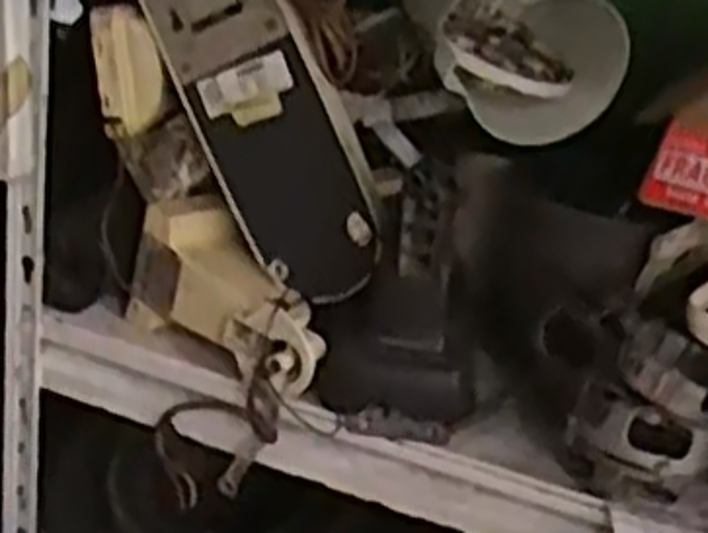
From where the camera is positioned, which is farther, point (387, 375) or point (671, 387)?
point (387, 375)

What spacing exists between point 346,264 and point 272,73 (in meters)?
0.140

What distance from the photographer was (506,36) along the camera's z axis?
3.259 ft

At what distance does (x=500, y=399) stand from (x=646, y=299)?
0.132m

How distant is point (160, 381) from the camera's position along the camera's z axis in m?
0.930

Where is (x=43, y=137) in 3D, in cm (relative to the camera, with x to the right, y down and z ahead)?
(-21.3, -8.8, 88.2)

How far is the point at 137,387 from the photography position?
0.941 m

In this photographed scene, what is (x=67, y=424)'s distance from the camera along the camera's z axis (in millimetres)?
985

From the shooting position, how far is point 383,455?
0.828 meters

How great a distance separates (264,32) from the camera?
86.3 centimetres

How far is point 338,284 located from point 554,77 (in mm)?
252

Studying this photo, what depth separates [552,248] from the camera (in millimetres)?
976

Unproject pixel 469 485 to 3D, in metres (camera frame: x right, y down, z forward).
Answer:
(0.074, 0.141, 0.818)

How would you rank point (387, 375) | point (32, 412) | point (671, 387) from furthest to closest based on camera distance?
point (32, 412)
point (387, 375)
point (671, 387)

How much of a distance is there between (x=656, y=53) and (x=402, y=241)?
25.1cm

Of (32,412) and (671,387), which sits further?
(32,412)

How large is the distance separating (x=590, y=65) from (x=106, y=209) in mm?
370

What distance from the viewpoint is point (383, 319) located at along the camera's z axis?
832mm

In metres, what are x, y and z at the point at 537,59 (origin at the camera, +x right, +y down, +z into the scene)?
(0.142, -0.160, 0.987)

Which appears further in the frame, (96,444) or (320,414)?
(96,444)

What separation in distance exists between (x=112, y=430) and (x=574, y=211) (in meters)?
0.398

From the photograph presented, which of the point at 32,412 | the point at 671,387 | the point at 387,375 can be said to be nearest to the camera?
the point at 671,387

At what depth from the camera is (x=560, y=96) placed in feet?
3.120
